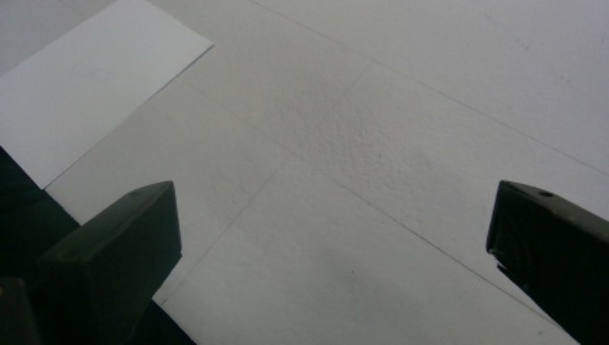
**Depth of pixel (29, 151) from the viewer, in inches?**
Approximately 7.8in

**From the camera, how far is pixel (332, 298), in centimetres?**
Approximately 15.4cm

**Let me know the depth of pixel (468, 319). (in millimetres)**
Approximately 147mm

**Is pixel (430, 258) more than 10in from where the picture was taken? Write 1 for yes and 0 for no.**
0

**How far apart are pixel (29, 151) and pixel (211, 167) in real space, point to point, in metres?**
Approximately 0.121m

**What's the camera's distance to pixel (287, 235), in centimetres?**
Approximately 16.8cm

